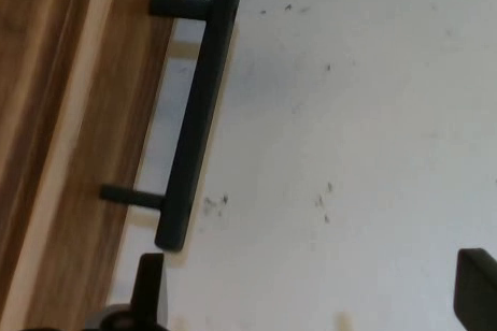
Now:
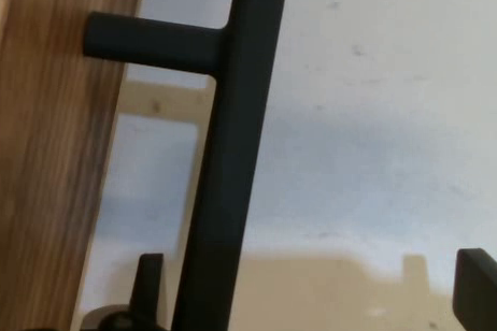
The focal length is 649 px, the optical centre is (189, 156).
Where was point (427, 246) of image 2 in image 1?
[491, 138]
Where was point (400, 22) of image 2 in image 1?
[475, 16]
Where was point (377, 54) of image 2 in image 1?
[461, 34]
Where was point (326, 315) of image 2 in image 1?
[431, 177]
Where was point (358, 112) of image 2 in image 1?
[450, 66]
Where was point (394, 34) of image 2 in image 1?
[471, 23]
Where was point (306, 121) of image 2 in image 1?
[418, 72]
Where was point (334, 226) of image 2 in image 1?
[436, 129]
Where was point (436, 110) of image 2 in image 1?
[496, 64]
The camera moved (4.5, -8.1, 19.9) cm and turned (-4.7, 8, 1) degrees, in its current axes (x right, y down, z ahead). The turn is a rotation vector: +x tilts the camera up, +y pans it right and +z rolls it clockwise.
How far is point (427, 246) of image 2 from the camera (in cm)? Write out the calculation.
In image 1: (491, 138)
Lens distortion: small
Corrected for the turn = (491, 138) rotated by (4.7, -8, -1) degrees = (387, 82)
Shift in y = 82 - 246 = -164 px
Pixels from centre = 82 - 156 = -74 px
Depth = (focal length * move down - pixels from centre * move ahead) / shift = (649 * (-8.1) - (-74) * 19.9) / (-164) = (-5256.9 - (-1472.6)) / (-164) = -3784.3 / (-164) = 23.1 cm
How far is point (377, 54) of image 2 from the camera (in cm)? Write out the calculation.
In image 1: (461, 34)
Lens distortion: small
Corrected for the turn = (461, 34) rotated by (4.7, -8, -1) degrees = (361, -19)
Shift in y = -19 - 54 = -73 px
Pixels from centre = -19 - 156 = -175 px
Depth = (focal length * move down - pixels from centre * move ahead) / shift = (649 * (-8.1) - (-175) * 19.9) / (-73) = (-5256.9 - (-3482.5)) / (-73) = -1774.4 / (-73) = 24.3 cm
